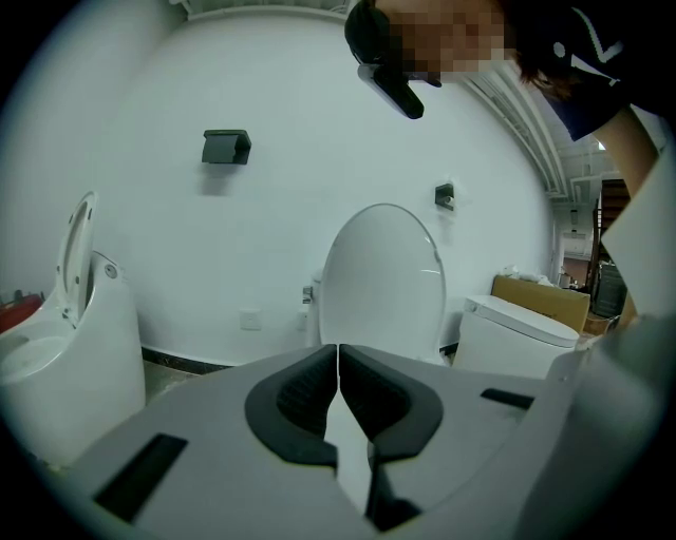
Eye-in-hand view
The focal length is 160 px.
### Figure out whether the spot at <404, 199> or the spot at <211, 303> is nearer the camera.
The spot at <211, 303>.

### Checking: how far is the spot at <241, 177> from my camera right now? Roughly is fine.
Approximately 575 millimeters.

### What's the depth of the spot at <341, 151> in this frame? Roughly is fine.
Approximately 666 millimeters.

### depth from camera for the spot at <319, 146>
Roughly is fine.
Approximately 637 millimeters.

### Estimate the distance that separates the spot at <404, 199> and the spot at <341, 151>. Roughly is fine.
Approximately 402 millimeters.

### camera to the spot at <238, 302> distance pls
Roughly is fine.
Approximately 627 millimeters.

